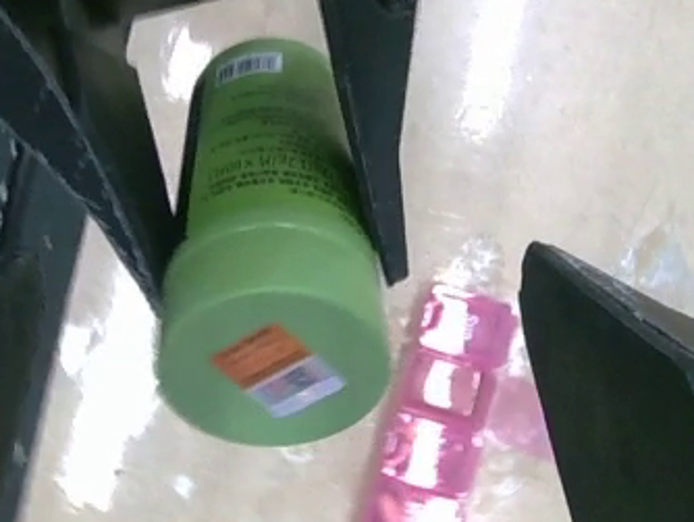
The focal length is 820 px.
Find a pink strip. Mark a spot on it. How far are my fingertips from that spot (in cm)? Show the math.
Where the fingertips would meet: at (280, 263), depth ≈ 14.9 cm
Pink strip: at (429, 485), depth ≈ 36.6 cm
Ahead = object depth - fingertip depth = 36.6 - 14.9 = 21.7 cm
Right of the fingertips ≈ 6.5 cm
Down from the fingertips ≈ 12.6 cm
Distance = sqrt(ahead^2 + right^2 + down^2) = sqrt(21.7^2 + 6.5^2 + 12.6^2) = 25.9 cm
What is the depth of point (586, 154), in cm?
38.3
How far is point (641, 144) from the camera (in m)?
0.382
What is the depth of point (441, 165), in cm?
38.6
